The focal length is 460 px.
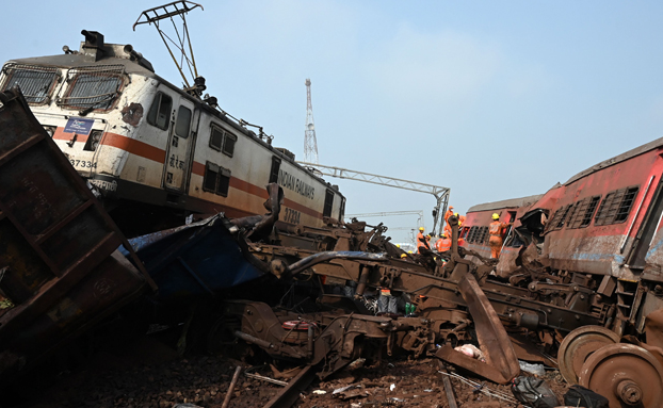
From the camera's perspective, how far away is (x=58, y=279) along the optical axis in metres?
3.56

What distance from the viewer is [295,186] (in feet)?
45.5

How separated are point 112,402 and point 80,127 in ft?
14.8

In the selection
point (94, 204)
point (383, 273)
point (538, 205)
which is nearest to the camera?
point (94, 204)

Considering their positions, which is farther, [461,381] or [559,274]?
[559,274]

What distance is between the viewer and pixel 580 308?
686 centimetres

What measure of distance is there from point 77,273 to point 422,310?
4.50 metres

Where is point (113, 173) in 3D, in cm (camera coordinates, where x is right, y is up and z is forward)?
(-311, 44, 659)

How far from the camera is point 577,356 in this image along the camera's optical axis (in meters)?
5.98

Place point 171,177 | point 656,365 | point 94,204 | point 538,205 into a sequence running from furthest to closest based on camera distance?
point 538,205 → point 171,177 → point 656,365 → point 94,204

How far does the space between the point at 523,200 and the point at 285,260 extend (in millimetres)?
12307

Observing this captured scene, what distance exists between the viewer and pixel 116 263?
12.9ft

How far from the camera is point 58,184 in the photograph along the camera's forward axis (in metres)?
3.65

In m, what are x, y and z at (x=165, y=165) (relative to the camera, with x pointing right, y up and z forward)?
(-2.76, 0.64, 7.68)

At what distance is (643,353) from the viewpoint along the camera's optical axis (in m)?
4.97

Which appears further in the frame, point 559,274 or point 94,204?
point 559,274

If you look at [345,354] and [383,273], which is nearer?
[345,354]

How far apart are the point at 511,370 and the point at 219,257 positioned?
3.54 meters

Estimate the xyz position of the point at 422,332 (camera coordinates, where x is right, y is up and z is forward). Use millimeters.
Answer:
(1140, -1612, 5768)

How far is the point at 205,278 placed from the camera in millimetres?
5323

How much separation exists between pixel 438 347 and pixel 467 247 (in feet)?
49.5

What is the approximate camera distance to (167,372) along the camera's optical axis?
184 inches

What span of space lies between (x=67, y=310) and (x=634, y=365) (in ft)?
18.4
